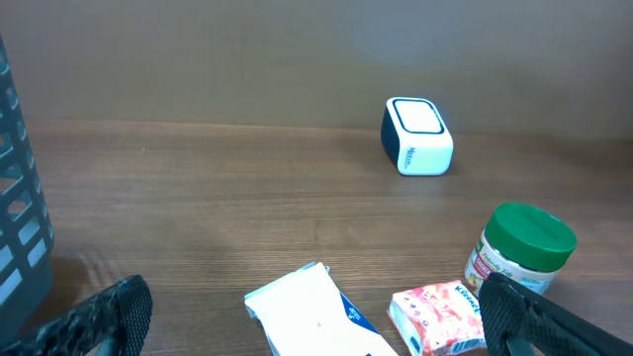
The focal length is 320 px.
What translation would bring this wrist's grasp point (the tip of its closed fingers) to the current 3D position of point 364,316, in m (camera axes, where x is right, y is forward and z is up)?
(0.043, 0.190, -0.089)

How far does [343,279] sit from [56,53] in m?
0.572

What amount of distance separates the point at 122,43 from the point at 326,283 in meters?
0.507

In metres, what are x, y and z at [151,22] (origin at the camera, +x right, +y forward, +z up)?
(-0.261, 0.502, 0.247)

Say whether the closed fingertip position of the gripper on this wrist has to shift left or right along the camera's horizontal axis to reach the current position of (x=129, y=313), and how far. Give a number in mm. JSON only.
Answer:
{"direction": "left", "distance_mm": 48}

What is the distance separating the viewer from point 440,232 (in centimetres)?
39.3

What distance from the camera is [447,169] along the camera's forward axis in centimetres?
50.9

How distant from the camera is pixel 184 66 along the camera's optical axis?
54.4 cm

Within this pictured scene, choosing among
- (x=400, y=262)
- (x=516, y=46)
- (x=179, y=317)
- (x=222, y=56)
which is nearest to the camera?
(x=179, y=317)

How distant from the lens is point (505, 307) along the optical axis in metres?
0.081

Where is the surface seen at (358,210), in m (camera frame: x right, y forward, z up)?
(0.053, 0.417, -0.041)

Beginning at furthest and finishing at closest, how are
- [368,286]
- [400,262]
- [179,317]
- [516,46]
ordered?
[516,46] → [400,262] → [368,286] → [179,317]

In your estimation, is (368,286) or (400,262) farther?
(400,262)

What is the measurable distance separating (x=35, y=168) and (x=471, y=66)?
650mm

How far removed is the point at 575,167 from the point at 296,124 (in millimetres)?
524

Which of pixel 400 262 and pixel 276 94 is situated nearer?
pixel 400 262

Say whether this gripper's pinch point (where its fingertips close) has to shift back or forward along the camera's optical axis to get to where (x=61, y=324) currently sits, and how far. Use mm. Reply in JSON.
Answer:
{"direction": "back", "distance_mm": 30}

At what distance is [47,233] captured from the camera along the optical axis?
26.2 cm

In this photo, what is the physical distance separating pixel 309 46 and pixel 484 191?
36.8 cm

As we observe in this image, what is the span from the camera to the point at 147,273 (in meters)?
0.302

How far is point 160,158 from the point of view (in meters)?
0.481

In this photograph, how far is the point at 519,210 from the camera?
299 millimetres

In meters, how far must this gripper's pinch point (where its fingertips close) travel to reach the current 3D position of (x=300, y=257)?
0.249

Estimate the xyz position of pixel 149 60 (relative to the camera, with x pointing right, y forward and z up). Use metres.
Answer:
(-0.280, 0.533, 0.197)

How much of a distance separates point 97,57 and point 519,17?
723 mm

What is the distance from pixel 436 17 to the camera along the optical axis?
1.783ft
